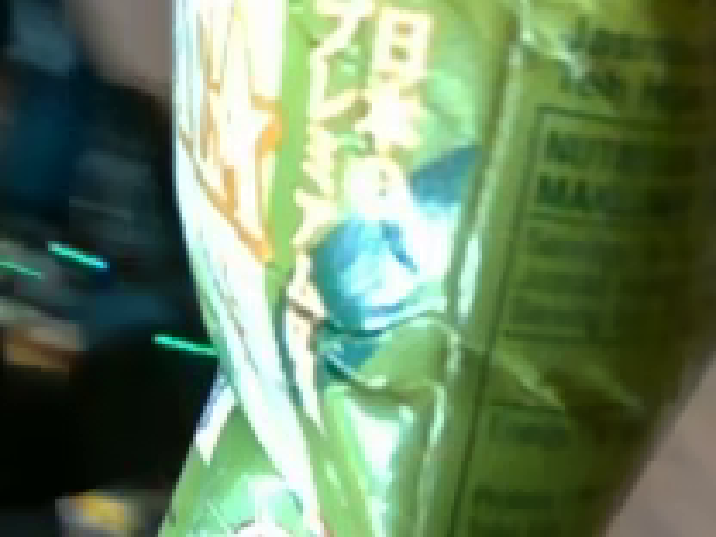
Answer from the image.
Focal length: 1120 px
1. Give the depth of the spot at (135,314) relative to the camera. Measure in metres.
0.423 m
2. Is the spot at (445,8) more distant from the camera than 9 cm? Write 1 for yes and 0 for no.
0
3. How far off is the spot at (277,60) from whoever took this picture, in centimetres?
8.0 cm
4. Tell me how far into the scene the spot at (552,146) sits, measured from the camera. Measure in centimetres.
6.5 cm
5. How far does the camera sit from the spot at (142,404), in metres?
0.422 m
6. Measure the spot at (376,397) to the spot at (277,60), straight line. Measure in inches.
1.0 in
